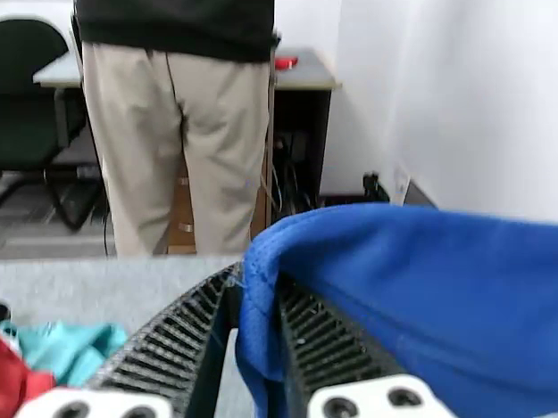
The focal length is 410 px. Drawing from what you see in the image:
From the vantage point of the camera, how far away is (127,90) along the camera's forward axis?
81.3 centimetres

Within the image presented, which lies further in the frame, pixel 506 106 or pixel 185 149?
pixel 185 149

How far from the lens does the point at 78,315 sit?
1.829ft

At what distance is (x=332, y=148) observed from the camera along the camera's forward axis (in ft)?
4.75

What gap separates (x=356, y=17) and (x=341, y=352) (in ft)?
4.28

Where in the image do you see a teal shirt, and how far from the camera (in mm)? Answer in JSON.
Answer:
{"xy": [62, 345], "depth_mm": 470}

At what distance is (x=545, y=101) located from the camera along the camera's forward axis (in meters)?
0.75

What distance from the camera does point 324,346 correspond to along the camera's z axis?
0.09 metres

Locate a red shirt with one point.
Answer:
(13, 387)

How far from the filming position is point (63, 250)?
194.1 cm

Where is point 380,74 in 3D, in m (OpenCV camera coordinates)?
(0.315, -0.418, 1.262)

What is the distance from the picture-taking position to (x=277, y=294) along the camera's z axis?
0.387 ft

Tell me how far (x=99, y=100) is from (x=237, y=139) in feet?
0.98

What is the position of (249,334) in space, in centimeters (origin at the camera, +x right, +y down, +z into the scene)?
(-0.9, 3.7, 11.9)

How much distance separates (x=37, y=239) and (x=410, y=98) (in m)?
1.87

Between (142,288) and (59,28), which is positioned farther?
(59,28)

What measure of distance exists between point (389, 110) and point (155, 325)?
1320 mm

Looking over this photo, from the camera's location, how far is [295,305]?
0.11 metres

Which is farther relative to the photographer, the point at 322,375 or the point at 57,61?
the point at 57,61
